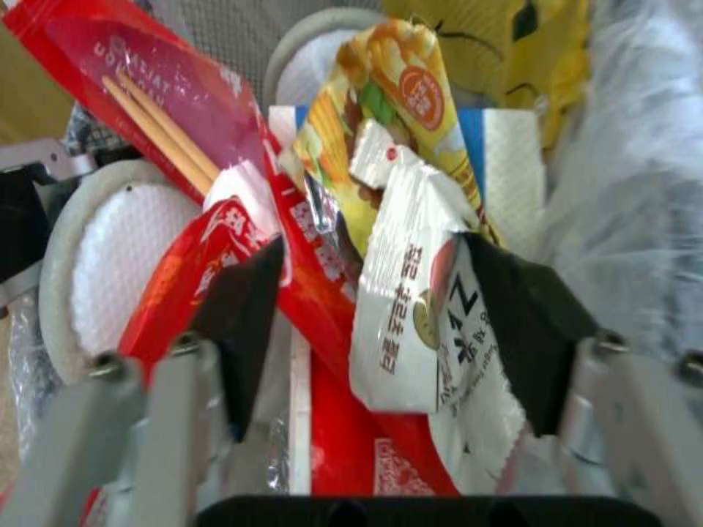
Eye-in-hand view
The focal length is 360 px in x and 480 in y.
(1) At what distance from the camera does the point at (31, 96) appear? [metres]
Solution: 0.628 metres
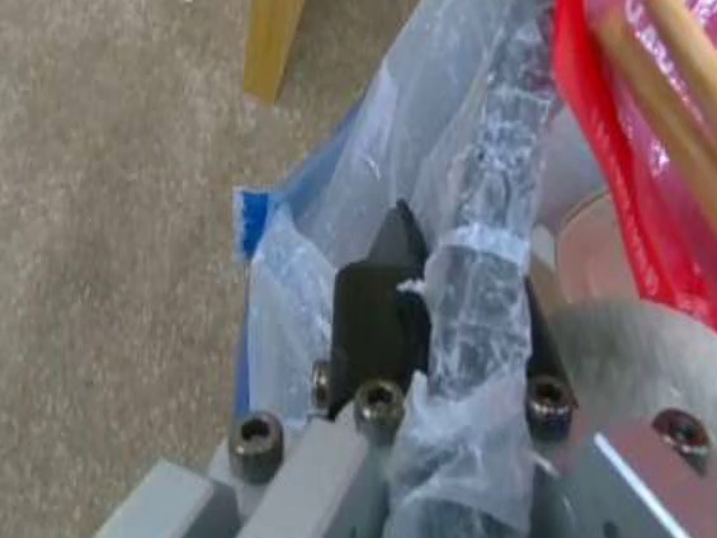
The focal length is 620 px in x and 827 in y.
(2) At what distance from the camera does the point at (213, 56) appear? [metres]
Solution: 0.445 metres
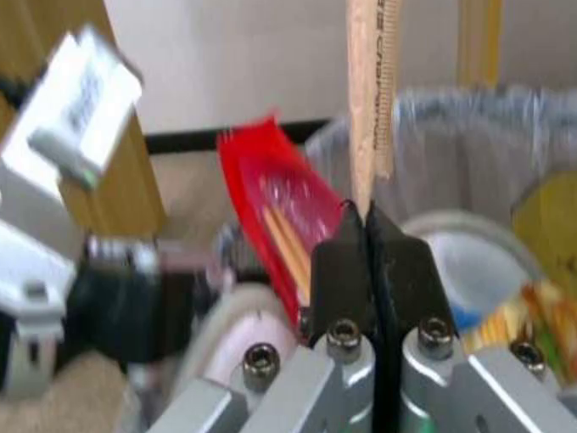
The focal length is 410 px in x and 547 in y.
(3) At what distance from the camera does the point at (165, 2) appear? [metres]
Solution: 1.057 metres
